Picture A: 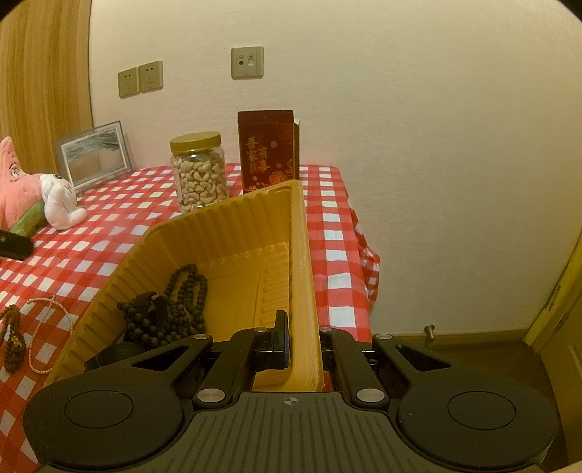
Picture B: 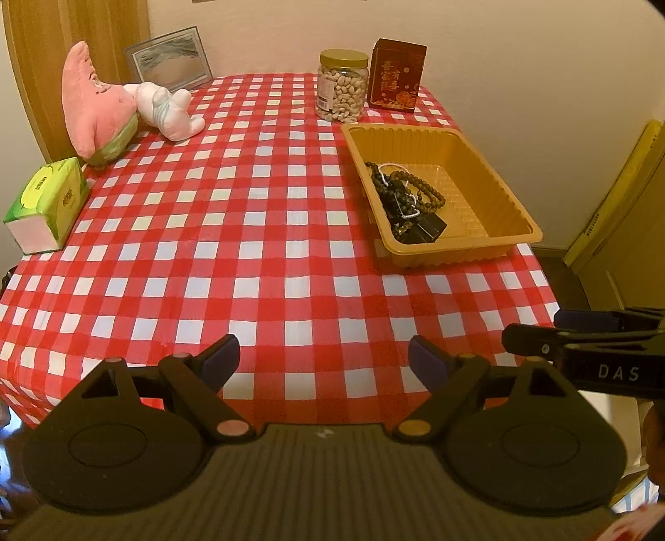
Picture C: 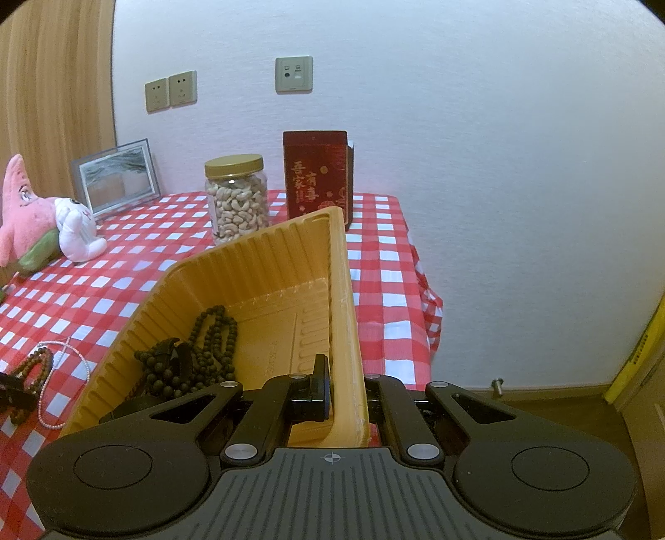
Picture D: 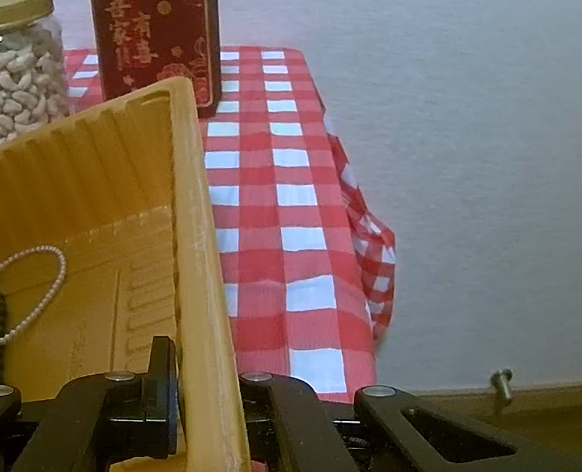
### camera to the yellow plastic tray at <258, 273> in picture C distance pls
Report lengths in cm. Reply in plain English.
The z-distance from the camera to the yellow plastic tray at <258, 273> in picture C is 29 cm.

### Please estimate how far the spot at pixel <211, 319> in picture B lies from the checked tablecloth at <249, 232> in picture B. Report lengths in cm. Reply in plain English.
Between the spot at pixel <211, 319> in picture B and the checked tablecloth at <249, 232> in picture B, the distance is 13 cm.

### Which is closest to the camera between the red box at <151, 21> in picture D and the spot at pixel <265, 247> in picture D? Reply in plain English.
When the red box at <151, 21> in picture D and the spot at pixel <265, 247> in picture D are compared by distance to the camera, the closer is the spot at pixel <265, 247> in picture D.

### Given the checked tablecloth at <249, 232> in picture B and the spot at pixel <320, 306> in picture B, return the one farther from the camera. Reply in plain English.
Depth comparison of the checked tablecloth at <249, 232> in picture B and the spot at pixel <320, 306> in picture B: the farther is the checked tablecloth at <249, 232> in picture B.

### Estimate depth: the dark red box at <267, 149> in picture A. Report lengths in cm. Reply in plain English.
The dark red box at <267, 149> in picture A is at a depth of 47 cm.

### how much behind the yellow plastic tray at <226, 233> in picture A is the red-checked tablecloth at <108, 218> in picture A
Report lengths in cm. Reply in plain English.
From the camera, the red-checked tablecloth at <108, 218> in picture A is more distant than the yellow plastic tray at <226, 233> in picture A by 15 cm.

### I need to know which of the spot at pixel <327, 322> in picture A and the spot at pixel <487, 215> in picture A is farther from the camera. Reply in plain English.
Looking at the spot at pixel <327, 322> in picture A and the spot at pixel <487, 215> in picture A, the one further back is the spot at pixel <487, 215> in picture A.

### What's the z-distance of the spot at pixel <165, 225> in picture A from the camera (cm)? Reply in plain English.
Along the camera's viewing axis, the spot at pixel <165, 225> in picture A is 32 cm out.

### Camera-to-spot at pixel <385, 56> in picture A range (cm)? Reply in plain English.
The spot at pixel <385, 56> in picture A appears at a camera distance of 52 cm.

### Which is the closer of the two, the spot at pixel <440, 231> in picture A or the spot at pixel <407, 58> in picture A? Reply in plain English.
Of the spot at pixel <440, 231> in picture A and the spot at pixel <407, 58> in picture A, the shallower in depth is the spot at pixel <407, 58> in picture A.

